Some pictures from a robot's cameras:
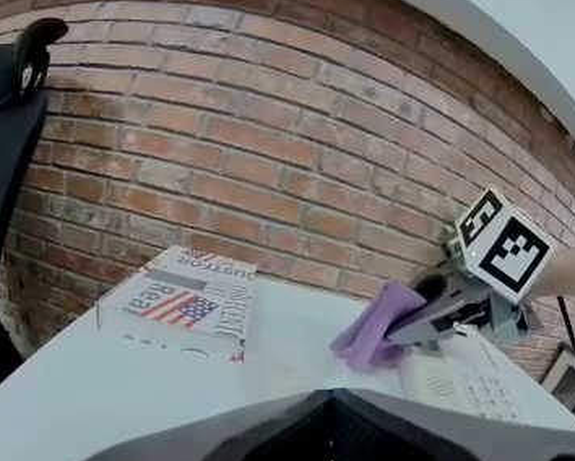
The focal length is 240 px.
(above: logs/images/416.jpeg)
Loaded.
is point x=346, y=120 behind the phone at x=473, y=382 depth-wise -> yes
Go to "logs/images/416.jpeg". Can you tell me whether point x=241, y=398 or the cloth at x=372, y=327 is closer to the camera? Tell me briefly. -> Point x=241, y=398 is nearer.
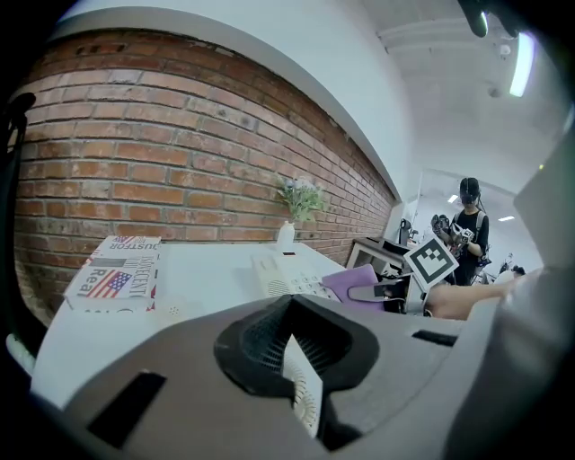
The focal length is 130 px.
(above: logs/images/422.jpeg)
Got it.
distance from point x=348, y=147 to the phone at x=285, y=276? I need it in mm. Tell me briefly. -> Best guess: 913 mm.
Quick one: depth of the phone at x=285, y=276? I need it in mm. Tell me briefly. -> It's roughly 286 mm from the lens.
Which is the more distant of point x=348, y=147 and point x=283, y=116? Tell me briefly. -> Point x=348, y=147 sits farther back.
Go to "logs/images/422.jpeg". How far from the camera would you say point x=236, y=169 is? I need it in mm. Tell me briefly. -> Roughly 436 mm from the viewpoint.
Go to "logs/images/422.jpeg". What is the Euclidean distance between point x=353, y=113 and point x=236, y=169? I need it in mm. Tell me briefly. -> 609 mm
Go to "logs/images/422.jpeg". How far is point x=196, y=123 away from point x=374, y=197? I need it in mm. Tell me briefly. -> Straight line: 1544 mm.
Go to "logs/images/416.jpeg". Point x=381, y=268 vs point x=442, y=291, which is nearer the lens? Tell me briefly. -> Point x=442, y=291 is nearer the lens.
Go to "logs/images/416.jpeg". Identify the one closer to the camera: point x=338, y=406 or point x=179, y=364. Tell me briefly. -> The closer one is point x=338, y=406.
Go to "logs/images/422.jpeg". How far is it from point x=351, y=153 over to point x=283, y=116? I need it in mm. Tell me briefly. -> Close to 579 mm.
